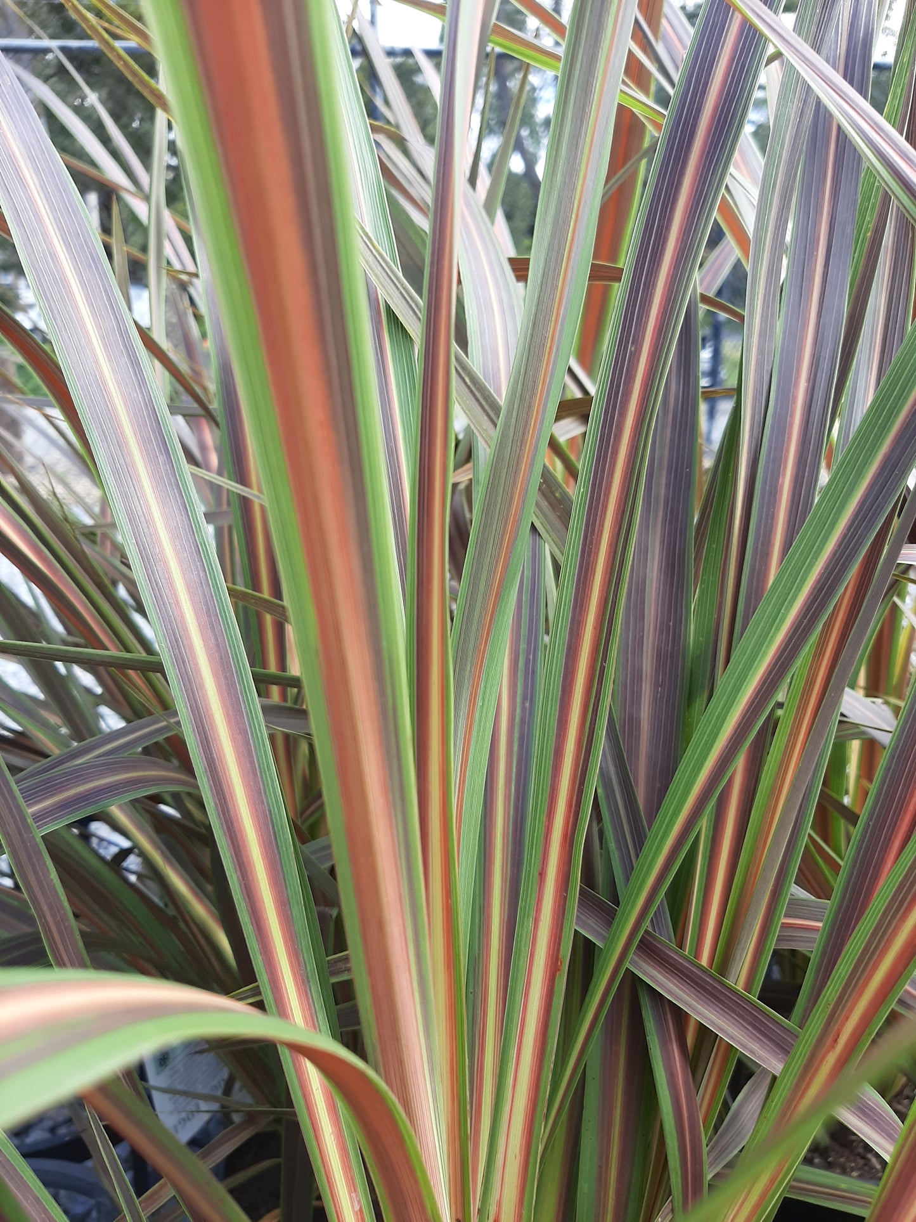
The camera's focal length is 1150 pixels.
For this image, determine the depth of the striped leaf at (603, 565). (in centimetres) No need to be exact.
45
